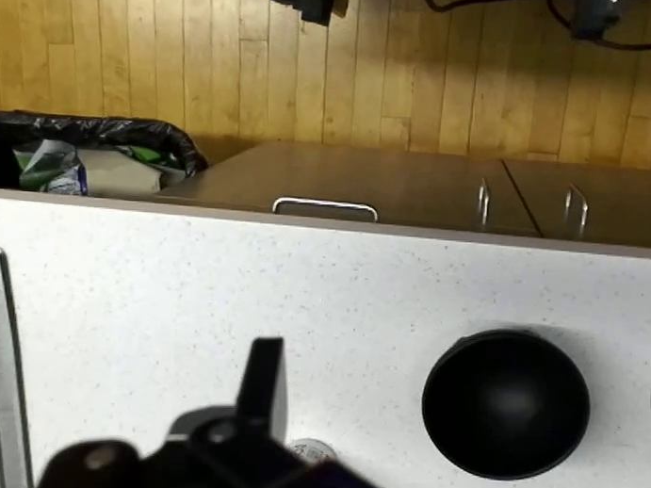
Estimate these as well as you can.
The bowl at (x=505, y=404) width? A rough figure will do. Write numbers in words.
Five inches.

